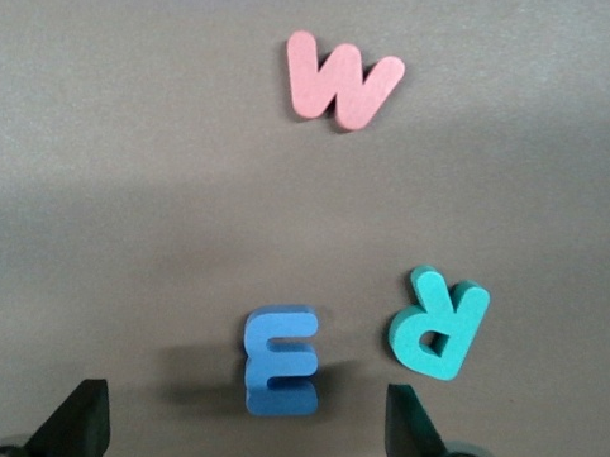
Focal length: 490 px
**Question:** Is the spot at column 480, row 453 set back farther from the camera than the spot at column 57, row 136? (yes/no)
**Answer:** yes

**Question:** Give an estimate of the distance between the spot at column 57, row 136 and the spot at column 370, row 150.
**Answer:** 0.100 metres

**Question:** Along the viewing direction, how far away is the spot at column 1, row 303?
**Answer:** 0.159 metres

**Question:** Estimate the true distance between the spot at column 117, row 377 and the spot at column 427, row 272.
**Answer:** 0.111 metres

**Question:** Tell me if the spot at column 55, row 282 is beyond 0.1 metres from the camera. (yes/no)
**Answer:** yes

